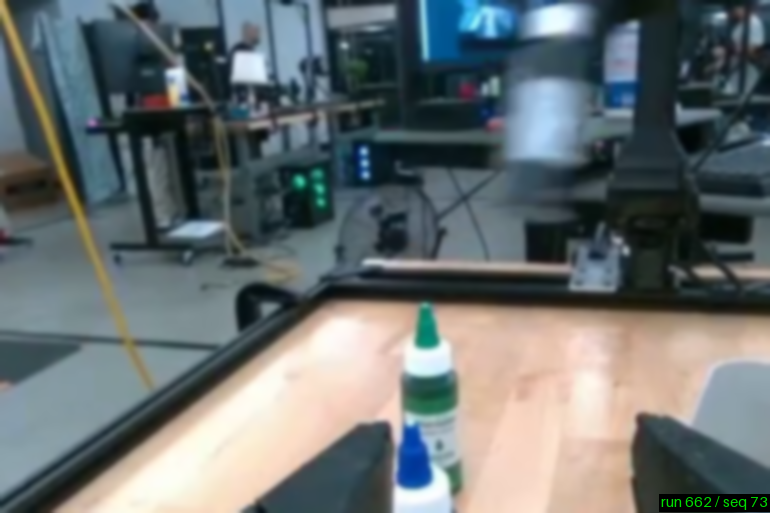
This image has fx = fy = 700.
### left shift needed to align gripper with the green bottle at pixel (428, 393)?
yes

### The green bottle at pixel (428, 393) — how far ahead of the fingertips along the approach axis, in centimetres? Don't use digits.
twenty-seven centimetres

